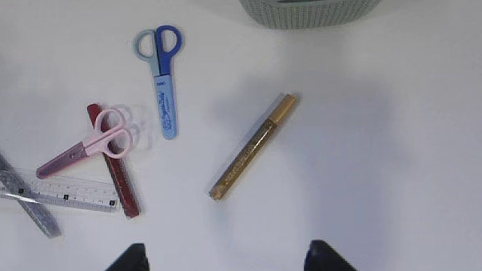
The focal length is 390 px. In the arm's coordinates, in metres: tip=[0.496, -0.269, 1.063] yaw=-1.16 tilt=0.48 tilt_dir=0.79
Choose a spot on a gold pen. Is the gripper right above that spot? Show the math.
Gold pen: pixel (254, 147)
Spot straight below the gripper: (270, 200)
Gap right in the picture ≈ -0.016 m
Gap up in the picture ≈ 0.054 m
Picture right, in the arm's axes = (cos(yaw), sin(yaw)) = (cos(-1.16), sin(-1.16)) = (0.399, -0.917)
Picture up, in the arm's axes = (-sin(yaw), cos(yaw)) = (0.917, 0.399)
Move = gap right * picture right + gap up * picture up = -0.016 * (0.399, -0.917) + 0.054 * (0.917, 0.399) = (0.043, 0.036) m
Target = tip + move = (0.496, -0.269) + (0.043, 0.036) = (0.539, -0.233) m
Length of the move = sqrt(0.043^2 + 0.036^2) = 0.056 m
Lined up (within 0.02 m)? 0.056 >= 0.02, so no
